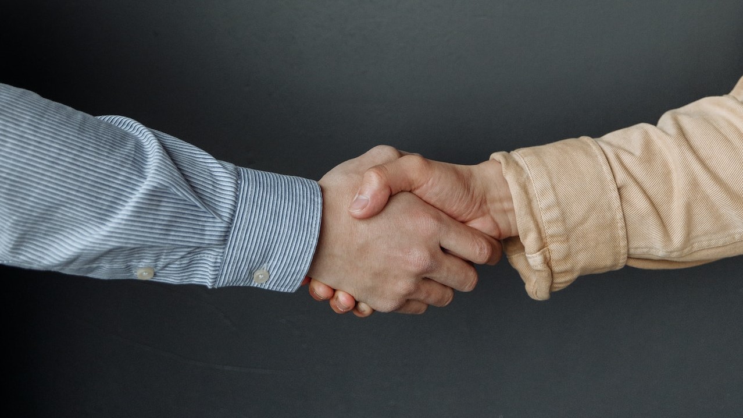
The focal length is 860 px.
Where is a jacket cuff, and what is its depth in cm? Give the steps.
Position in the image: (563, 214)
Endpoints: (558, 141), (566, 286)
Size in the image = √((566 − 558)² + (286 − 141)²) = 145 px
True size ≈ 12.0 cm
Depth = focal length × true size / size in the image = 860 × 12.0 / 145 = 71.2 cm
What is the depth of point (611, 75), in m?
0.845
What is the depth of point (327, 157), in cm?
87.3
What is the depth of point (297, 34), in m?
0.831
